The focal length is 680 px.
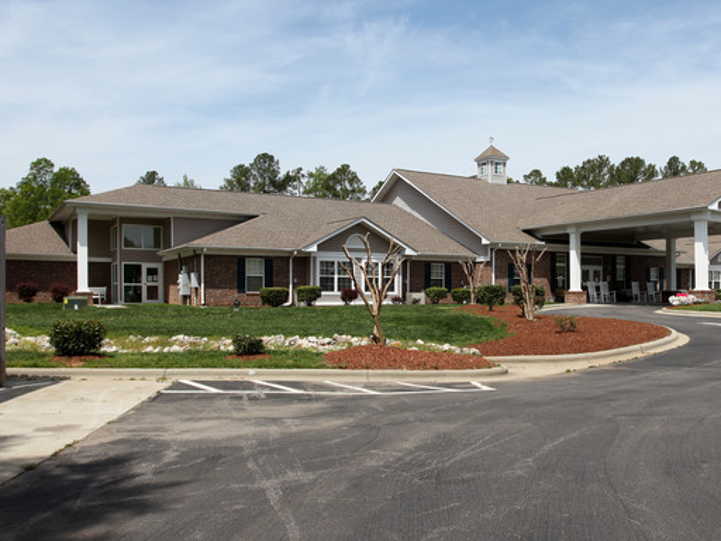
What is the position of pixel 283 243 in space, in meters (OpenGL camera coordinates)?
(-3.47, 1.25, -30.99)

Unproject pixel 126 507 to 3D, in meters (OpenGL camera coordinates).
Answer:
(-1.79, -1.81, -5.28)

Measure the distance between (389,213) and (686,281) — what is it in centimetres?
2266

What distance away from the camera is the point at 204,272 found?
2928 cm

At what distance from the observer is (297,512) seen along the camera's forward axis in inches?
203

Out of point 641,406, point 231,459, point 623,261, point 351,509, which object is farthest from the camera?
point 623,261

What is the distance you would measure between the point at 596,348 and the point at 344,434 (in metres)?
9.94

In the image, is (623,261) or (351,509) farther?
(623,261)

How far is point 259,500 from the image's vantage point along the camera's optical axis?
17.7 feet

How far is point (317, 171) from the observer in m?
77.2

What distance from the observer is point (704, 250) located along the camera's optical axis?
29.7 m

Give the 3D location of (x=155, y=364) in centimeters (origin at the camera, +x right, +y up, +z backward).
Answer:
(-374, -171, -1262)

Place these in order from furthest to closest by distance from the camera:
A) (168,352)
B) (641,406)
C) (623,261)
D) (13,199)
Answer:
1. (13,199)
2. (623,261)
3. (168,352)
4. (641,406)

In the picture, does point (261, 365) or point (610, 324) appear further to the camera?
point (610, 324)

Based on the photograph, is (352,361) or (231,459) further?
(352,361)

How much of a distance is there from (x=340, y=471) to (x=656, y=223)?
29.3 meters

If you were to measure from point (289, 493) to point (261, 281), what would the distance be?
2527 cm

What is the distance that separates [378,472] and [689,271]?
46.3 m

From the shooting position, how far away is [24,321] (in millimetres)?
19404

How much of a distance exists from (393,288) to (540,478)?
1067 inches

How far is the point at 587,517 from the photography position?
4.94 meters

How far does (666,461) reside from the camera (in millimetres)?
6367

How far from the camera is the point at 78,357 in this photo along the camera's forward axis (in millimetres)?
13396
